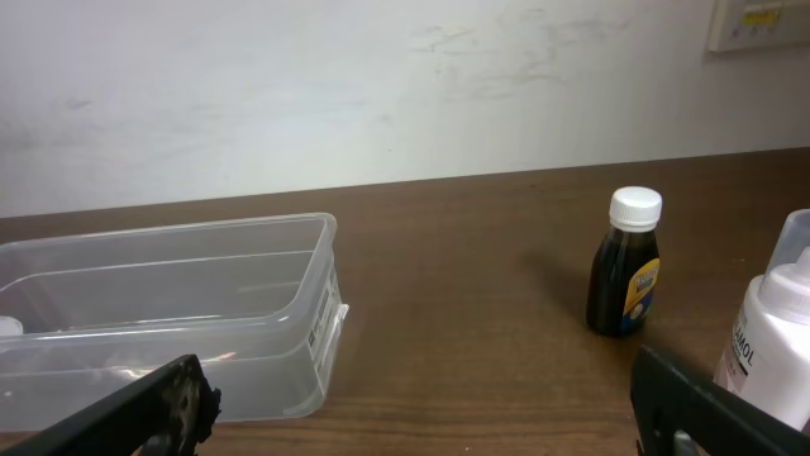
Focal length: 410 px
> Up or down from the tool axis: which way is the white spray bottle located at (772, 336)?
Move the gripper down.
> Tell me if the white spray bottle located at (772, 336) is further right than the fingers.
Yep
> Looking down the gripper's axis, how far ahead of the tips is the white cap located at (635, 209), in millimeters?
Approx. 177 millimeters.
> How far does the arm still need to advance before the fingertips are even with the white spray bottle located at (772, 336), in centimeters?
Estimated 7.8 centimeters.
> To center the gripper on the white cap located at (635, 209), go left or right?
The white cap located at (635, 209)? right.
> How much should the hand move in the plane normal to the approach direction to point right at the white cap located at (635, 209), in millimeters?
It's 152 millimeters to the right and 30 millimeters down in the gripper's frame.
